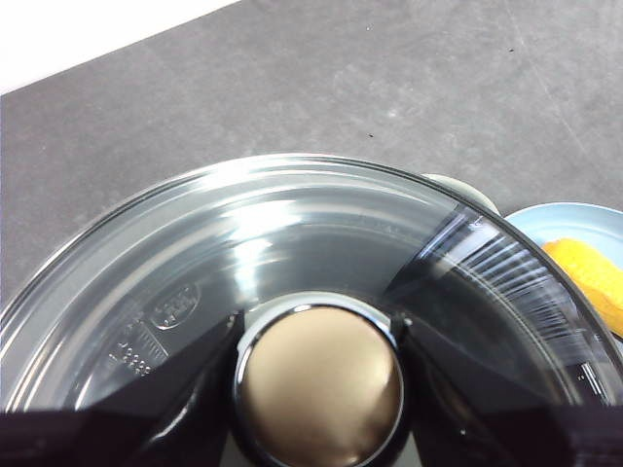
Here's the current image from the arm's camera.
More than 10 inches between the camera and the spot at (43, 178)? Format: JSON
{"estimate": true}
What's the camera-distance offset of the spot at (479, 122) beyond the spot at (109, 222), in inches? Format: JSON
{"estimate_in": 11.2}
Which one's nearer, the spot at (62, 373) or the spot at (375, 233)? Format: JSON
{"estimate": "spot at (62, 373)"}
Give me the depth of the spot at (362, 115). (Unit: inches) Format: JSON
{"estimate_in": 18.0}
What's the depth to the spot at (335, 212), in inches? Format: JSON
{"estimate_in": 7.1}
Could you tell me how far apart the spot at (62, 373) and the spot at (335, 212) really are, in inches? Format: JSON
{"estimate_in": 4.4}
